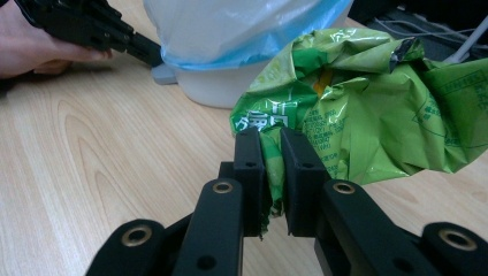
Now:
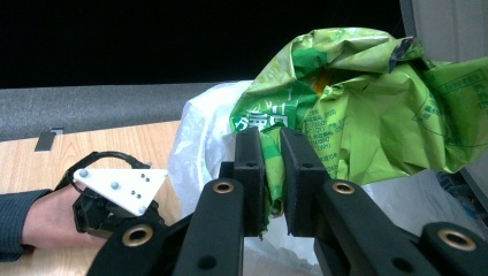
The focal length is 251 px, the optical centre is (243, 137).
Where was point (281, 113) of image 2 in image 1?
moved
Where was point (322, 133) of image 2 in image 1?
moved
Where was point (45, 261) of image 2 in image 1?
[23, 100]
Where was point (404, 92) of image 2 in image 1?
moved
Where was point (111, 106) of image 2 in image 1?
hidden
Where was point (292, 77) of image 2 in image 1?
moved
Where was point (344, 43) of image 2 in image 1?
moved
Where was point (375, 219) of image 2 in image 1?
on the gripper
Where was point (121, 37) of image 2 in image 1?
out of view
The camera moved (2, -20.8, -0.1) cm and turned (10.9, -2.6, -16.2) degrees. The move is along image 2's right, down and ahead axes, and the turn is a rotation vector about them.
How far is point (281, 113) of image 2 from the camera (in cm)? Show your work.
Match in image 1: it moved, so can't triangulate
Depth by eye: about 12.1 cm
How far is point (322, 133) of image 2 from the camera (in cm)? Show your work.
Match in image 1: it moved, so can't triangulate
Depth by eye: about 11.1 cm
